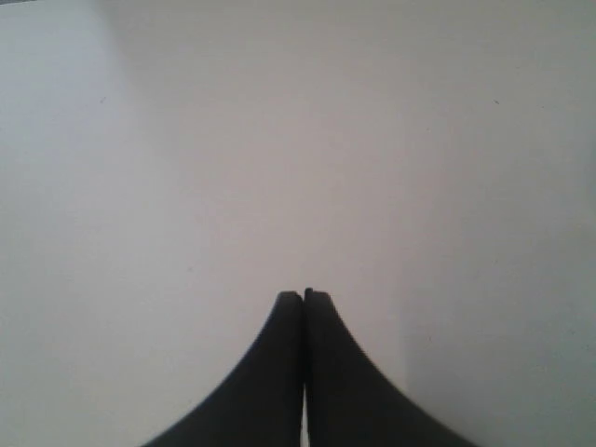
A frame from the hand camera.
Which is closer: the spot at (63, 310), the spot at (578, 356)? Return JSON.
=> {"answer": "spot at (578, 356)"}
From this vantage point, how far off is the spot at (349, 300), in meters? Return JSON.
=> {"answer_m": 0.260}
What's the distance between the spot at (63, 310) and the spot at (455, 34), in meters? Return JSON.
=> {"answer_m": 0.429}
